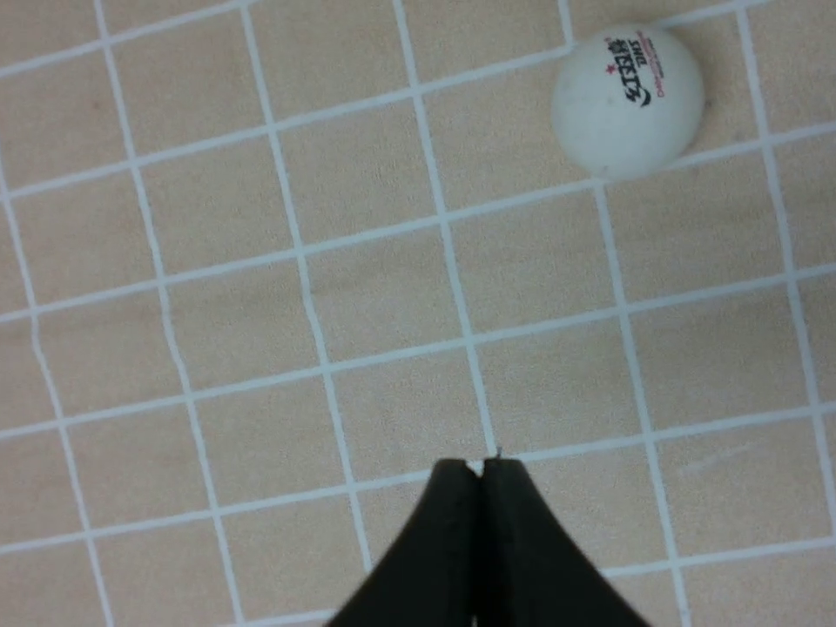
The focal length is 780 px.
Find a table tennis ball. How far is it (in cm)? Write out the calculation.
Pixel: (627, 97)
Opposite edges: (557, 136), (697, 66)
Size in pixels = √((697 - 557)² + (136 - 66)²) = 157 px
True size ≈ 3.9 cm
Distance = focal length × true size / size in pixels = 780 × 3.9 / 157 = 19.4 cm
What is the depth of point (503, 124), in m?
0.235
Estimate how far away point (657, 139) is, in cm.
19.9
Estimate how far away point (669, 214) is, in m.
0.230
